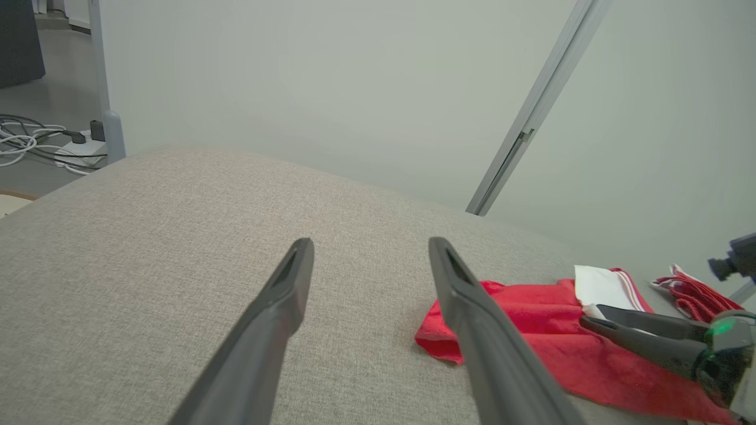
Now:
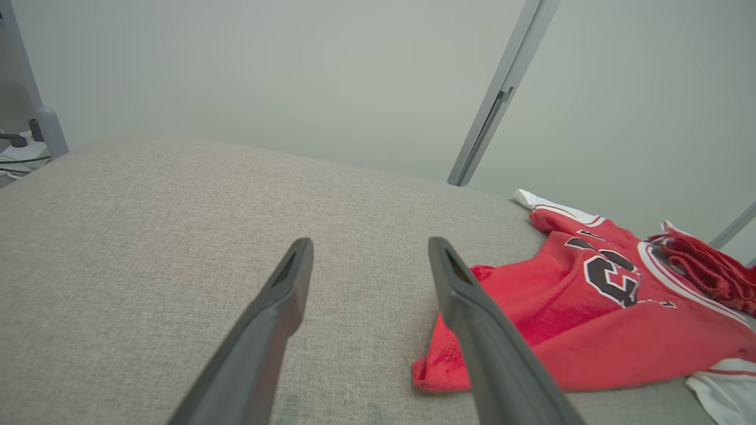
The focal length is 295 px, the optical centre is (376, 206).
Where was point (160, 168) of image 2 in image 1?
[219, 172]
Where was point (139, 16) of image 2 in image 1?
[206, 43]
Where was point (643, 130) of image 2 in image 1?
[661, 178]
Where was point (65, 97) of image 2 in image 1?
[131, 104]
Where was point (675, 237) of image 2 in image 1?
[683, 280]
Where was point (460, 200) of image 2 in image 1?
[477, 227]
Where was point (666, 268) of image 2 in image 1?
[673, 309]
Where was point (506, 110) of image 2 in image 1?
[526, 150]
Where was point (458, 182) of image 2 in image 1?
[476, 213]
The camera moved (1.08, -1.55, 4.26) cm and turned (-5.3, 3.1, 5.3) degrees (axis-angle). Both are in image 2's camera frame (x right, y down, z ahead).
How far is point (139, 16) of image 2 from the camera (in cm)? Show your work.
Match in image 1: (206, 43)
Lens distortion: too large to triangulate
Depth by eye ≈ 52.7 cm
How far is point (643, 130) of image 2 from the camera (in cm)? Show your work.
Match in image 1: (661, 178)
Lens distortion: too large to triangulate
Depth by eye ≈ 72.8 cm
